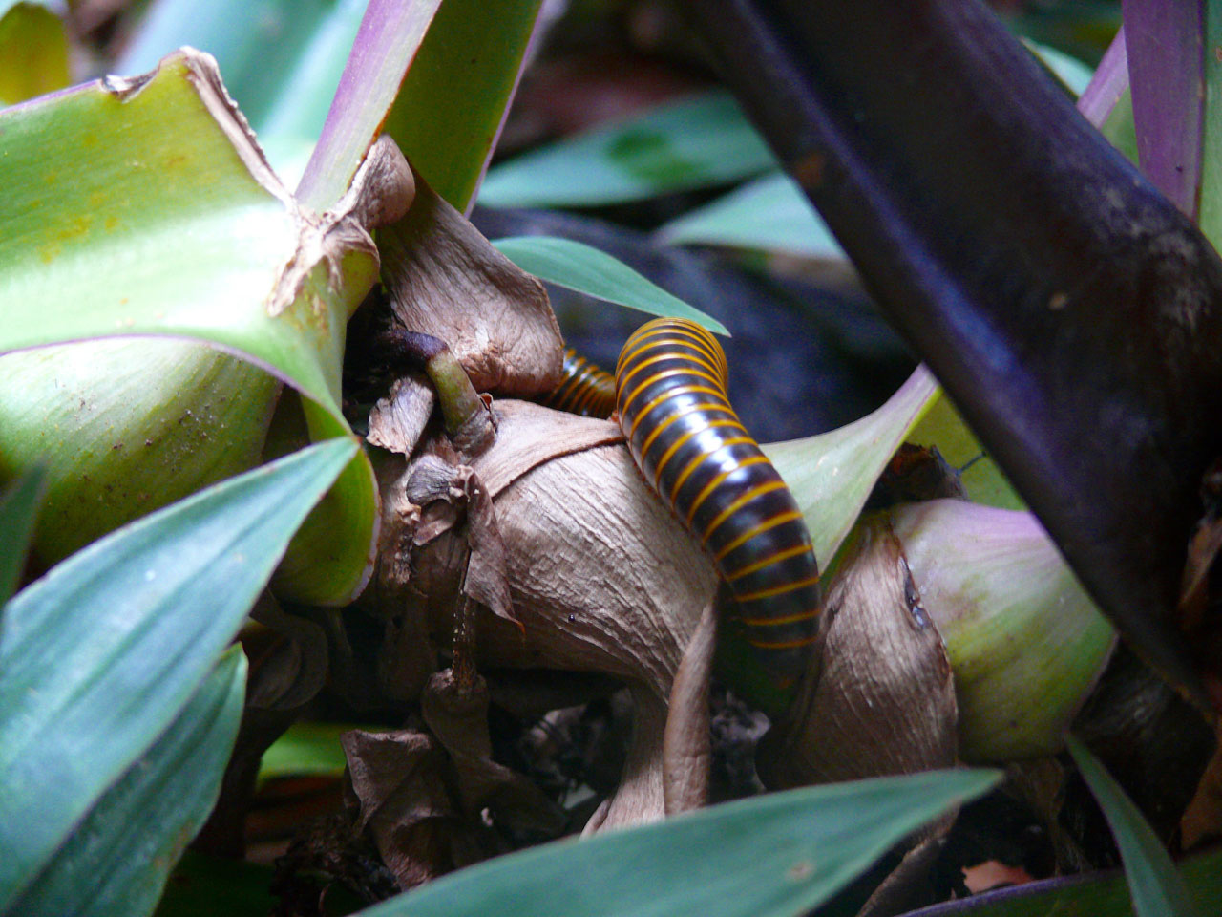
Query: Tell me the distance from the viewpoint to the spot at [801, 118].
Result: Roughly 4.5 cm
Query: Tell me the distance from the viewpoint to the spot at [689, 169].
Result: Roughly 18.5 cm
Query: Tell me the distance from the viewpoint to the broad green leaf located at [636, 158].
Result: Roughly 18.4 cm
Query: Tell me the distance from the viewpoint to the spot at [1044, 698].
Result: Roughly 5.7 cm
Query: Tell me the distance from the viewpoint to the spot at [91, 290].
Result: Roughly 5.2 cm
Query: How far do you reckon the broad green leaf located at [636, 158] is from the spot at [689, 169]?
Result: Roughly 1.0 cm
